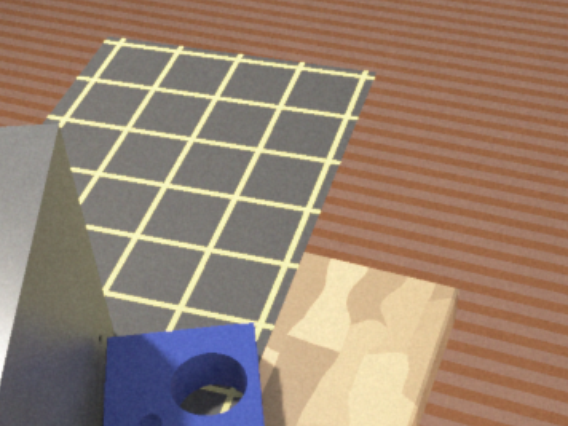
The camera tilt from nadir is 47 degrees.
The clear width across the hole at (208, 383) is 4.1 cm.
